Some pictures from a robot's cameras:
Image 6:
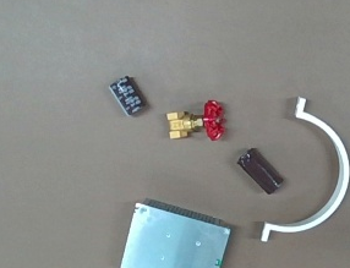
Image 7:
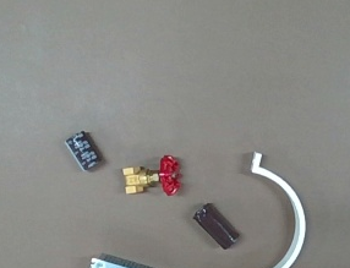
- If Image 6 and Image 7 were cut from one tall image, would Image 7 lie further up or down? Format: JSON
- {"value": "up"}
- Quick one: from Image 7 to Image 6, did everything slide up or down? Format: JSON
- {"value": "up"}
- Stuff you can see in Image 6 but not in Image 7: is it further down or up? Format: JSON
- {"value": "down"}
